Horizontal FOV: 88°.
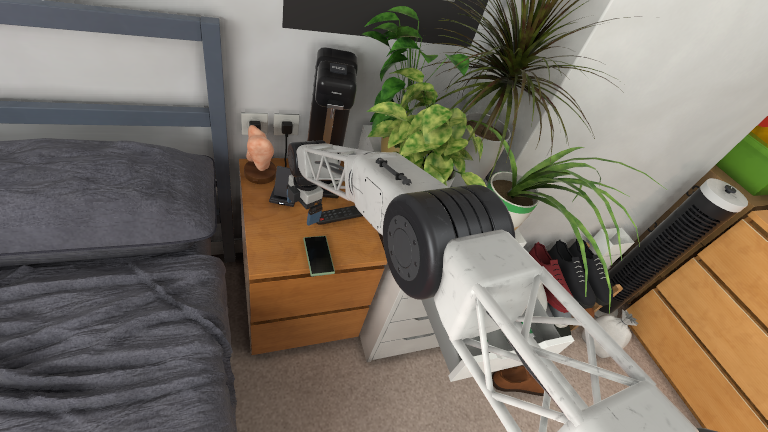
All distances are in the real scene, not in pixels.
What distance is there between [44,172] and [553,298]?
1.631m

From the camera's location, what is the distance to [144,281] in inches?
40.09

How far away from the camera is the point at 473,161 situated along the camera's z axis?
119.0cm

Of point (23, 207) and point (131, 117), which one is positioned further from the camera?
point (131, 117)

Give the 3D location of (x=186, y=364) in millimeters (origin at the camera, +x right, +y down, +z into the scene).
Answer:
(-448, 337, 901)

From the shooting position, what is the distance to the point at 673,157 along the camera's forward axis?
4.926ft

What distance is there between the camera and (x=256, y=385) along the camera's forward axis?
1.408 meters

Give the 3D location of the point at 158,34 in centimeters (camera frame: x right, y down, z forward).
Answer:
(-56.4, -45.4, 99.4)

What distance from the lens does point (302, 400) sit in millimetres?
1408

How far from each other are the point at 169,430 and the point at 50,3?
38.31 inches

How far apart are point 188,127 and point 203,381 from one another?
2.565ft

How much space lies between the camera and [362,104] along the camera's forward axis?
1.384 m

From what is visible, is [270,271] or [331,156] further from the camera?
[270,271]

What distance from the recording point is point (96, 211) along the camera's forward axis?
941mm

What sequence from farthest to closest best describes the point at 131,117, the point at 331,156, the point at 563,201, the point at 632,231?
the point at 632,231, the point at 563,201, the point at 131,117, the point at 331,156

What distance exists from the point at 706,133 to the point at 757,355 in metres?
0.848

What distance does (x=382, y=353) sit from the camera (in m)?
1.530

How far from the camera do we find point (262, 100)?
4.154ft

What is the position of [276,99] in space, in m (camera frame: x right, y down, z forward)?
(-0.346, -0.375, 1.277)

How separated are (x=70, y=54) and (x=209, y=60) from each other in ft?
1.111

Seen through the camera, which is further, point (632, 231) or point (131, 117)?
point (632, 231)

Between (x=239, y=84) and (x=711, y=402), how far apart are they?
2174 millimetres

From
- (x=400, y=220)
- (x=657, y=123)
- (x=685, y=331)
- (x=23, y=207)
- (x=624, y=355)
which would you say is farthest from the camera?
(x=685, y=331)
